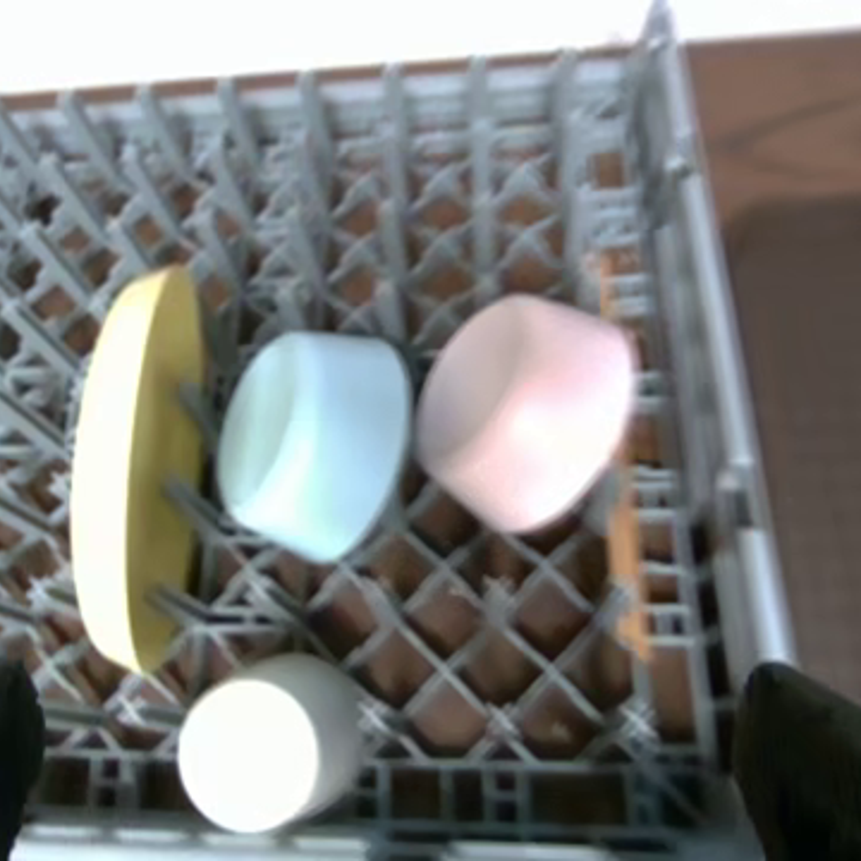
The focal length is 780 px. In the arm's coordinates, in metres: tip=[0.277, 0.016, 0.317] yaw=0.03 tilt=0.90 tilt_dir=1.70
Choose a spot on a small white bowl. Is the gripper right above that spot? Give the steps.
Small white bowl: pixel (319, 410)
Going straight down, the gripper lands at: (453, 769)
Gap right in the picture: about -0.051 m
Gap up in the picture: about 0.145 m
Picture right, in the arm's axes = (cos(yaw), sin(yaw)) = (cos(0.03), sin(0.03)) = (1.000, 0.030)
Picture up, in the arm's axes = (-sin(yaw), cos(yaw)) = (-0.030, 1.000)
Move = gap right * picture right + gap up * picture up = -0.051 * (1.000, 0.030) + 0.145 * (-0.030, 1.000) = (-0.055, 0.143) m
Target = tip + move = (0.277, 0.016) + (-0.055, 0.143) = (0.222, 0.159) m
Length of the move = sqrt((-0.055)^2 + 0.143^2) = 0.153 m
Lined up (within 0.02 m)? 0.153 >= 0.02, so no
